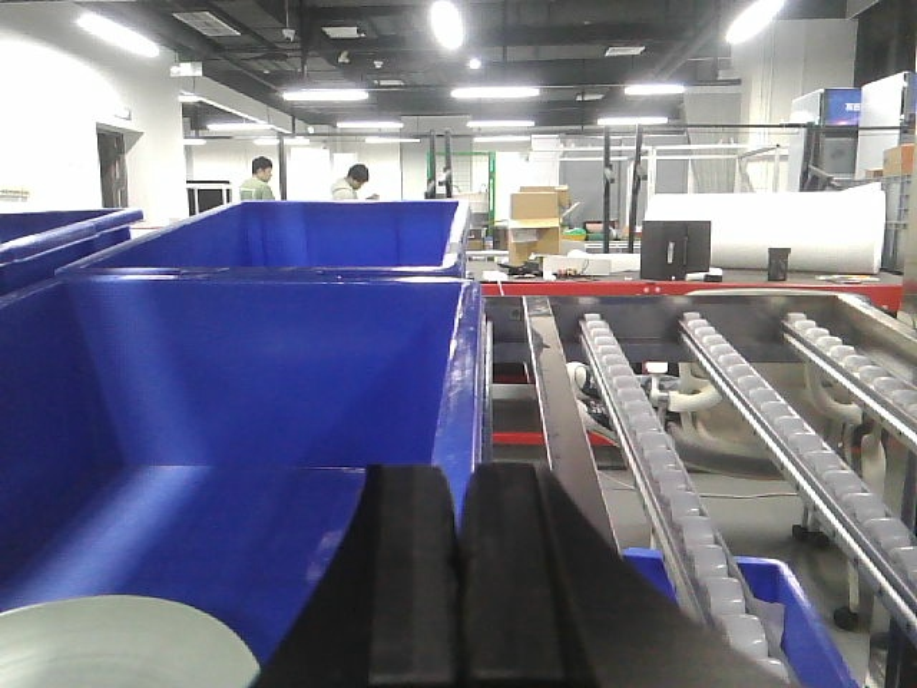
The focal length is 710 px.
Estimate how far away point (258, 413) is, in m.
0.62
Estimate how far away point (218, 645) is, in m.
0.38
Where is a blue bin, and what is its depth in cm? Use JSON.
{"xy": [399, 237], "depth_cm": 102.1}
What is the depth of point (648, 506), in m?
0.61
